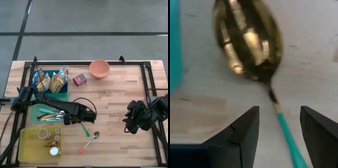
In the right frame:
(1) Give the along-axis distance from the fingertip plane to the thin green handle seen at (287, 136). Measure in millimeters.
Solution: About 20 mm.
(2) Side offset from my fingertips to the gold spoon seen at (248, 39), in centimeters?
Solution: That's 2.1 cm left.
